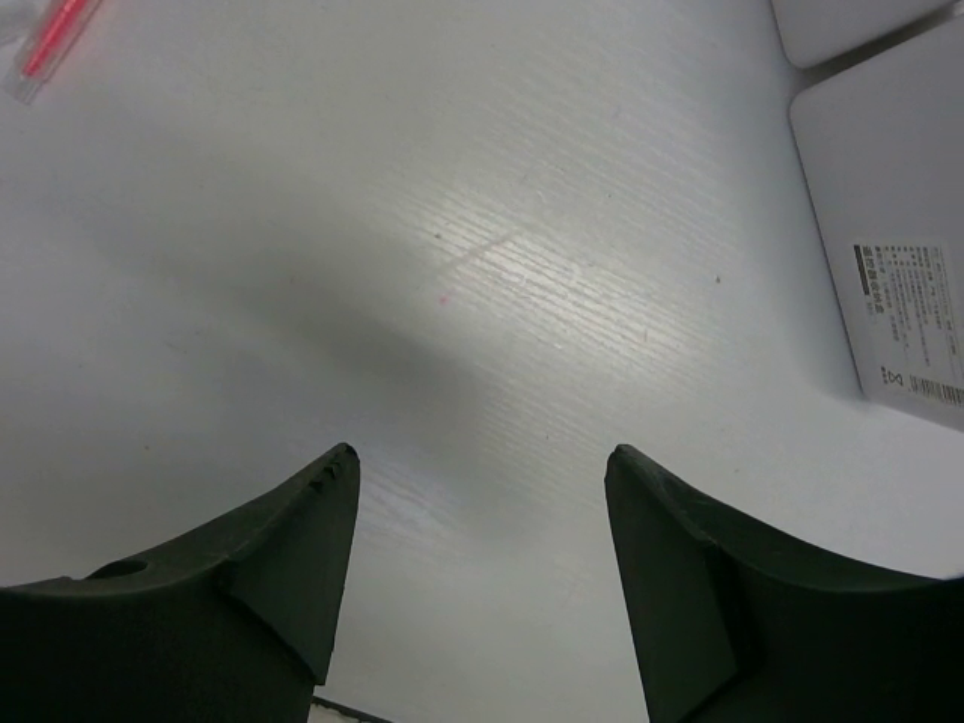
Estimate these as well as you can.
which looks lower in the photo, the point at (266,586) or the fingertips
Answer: The point at (266,586).
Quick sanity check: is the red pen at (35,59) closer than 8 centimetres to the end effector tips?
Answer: No.
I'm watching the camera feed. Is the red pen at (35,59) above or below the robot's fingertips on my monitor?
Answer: Above.
